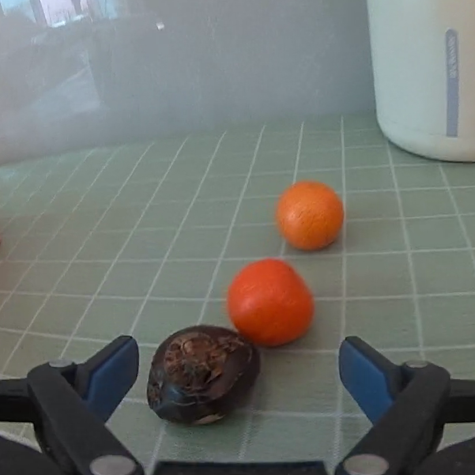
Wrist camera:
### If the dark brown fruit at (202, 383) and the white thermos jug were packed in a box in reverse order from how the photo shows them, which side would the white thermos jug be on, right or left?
left

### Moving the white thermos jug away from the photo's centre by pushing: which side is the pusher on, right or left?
left

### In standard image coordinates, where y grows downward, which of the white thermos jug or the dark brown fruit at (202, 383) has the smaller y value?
the white thermos jug

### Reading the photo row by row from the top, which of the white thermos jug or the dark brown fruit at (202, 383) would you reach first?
the white thermos jug

